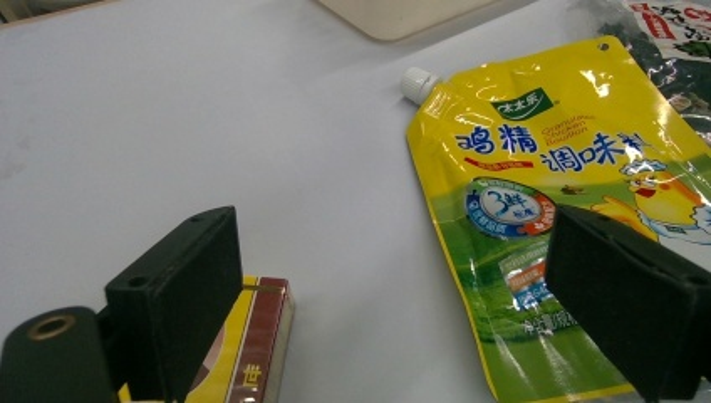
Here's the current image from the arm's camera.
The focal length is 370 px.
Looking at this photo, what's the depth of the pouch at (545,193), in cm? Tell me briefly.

The pouch at (545,193) sits 16.8 cm from the camera.

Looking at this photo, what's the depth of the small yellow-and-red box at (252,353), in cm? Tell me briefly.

The small yellow-and-red box at (252,353) sits 12.2 cm from the camera.

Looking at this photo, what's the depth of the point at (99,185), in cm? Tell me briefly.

The point at (99,185) sits 19.7 cm from the camera.

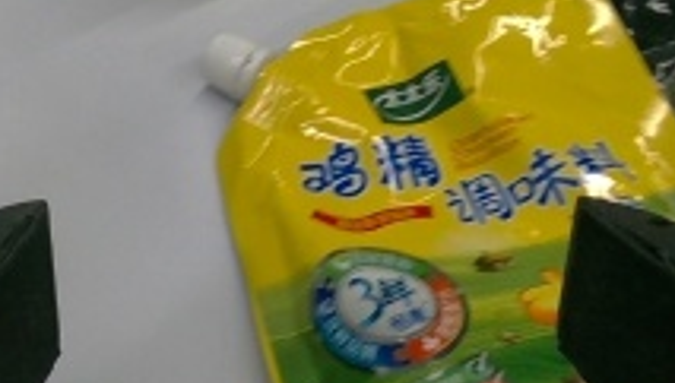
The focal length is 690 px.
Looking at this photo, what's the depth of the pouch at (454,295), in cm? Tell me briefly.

The pouch at (454,295) sits 18.7 cm from the camera.

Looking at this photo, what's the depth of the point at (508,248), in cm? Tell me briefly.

The point at (508,248) sits 20.3 cm from the camera.

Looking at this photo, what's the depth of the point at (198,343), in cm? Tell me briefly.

The point at (198,343) sits 19.0 cm from the camera.

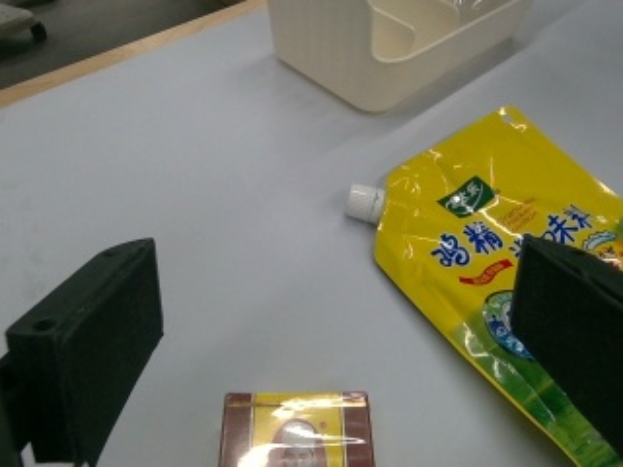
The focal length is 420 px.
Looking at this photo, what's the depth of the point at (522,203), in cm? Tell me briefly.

The point at (522,203) sits 25.4 cm from the camera.

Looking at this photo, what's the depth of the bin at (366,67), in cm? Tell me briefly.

The bin at (366,67) sits 29.0 cm from the camera.

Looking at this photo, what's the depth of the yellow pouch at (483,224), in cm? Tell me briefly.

The yellow pouch at (483,224) sits 25.1 cm from the camera.

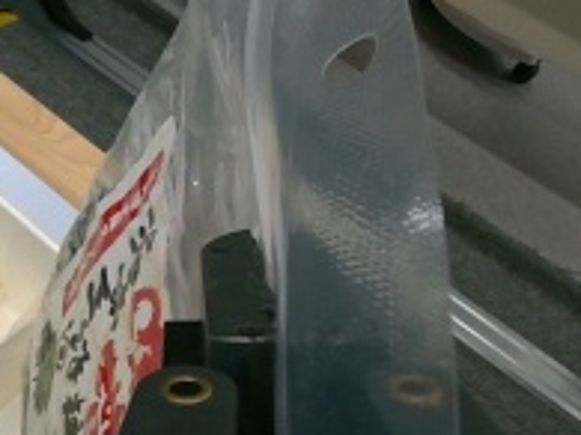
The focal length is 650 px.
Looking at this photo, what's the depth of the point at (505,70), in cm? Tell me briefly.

The point at (505,70) sits 177.1 cm from the camera.

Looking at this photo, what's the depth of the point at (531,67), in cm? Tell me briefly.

The point at (531,67) sits 175.0 cm from the camera.

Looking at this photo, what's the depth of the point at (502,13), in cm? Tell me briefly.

The point at (502,13) sits 124.9 cm from the camera.

